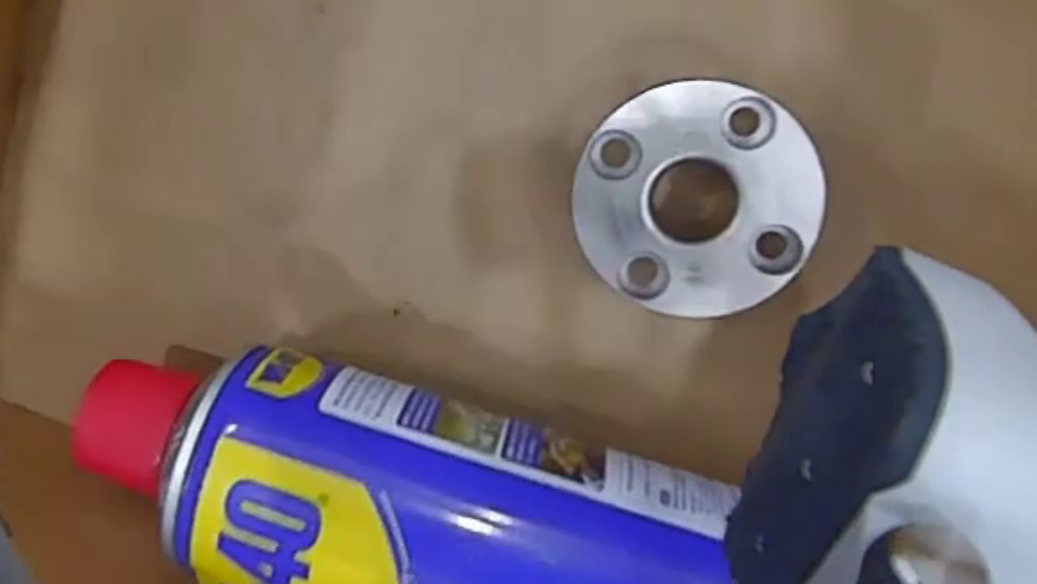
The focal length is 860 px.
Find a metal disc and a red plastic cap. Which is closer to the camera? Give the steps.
Metal disc: at (698, 191), depth ≈ 19.8 cm
Red plastic cap: at (132, 408), depth ≈ 21.9 cm
Comparison: 19.8 < 21.9
Closer to the camera: metal disc
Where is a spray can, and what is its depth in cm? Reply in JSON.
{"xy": [554, 572], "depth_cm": 18.0}
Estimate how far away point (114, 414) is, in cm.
21.9
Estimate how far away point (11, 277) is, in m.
0.27
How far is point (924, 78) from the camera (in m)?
0.20
